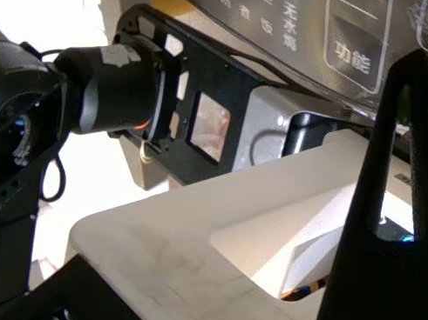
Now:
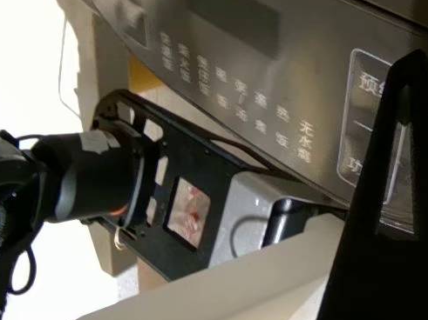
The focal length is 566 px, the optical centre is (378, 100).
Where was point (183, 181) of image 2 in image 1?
[204, 96]
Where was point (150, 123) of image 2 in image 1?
[170, 38]
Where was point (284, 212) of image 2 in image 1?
[302, 126]
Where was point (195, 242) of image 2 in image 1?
[217, 156]
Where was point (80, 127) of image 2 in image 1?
[105, 42]
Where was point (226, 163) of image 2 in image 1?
[244, 78]
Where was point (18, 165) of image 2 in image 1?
[39, 75]
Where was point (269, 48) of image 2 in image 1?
out of view
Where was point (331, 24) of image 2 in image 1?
out of view
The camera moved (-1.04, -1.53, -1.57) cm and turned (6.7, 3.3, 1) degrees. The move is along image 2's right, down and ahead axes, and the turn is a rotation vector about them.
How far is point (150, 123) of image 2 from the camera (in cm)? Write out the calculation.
Match in image 1: (170, 38)
Lens distortion: small
Without the rotation = (170, 38) rotated by (-6.7, -3.3, -1) degrees = (133, 108)
Disparity in x = 133 − 150 = -17 px
Pixels from centre = 133 − 378 = -245 px
Depth = (focal length × move right − pixels from centre × move ahead) / disparity = (566 × (-1.04) − (-245) × (-1.57)) / (-17) = (-588.64 − 384.65) / (-17) = -973.29 / (-17) = 57.3 cm
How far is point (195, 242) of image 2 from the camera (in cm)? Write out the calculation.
Match in image 1: (217, 156)
Lens distortion: small
Without the rotation = (217, 156) rotated by (-6.7, -3.3, -1) degrees = (179, 229)
Disparity in x = 179 − 195 = -16 px
Pixels from centre = 179 − 378 = -199 px
Depth = (focal length × move right − pixels from centre × move ahead) / disparity = (566 × (-1.04) − (-199) × (-1.57)) / (-16) = (-588.64 − 312.43) / (-16) = -901.07 / (-16) = 56.3 cm
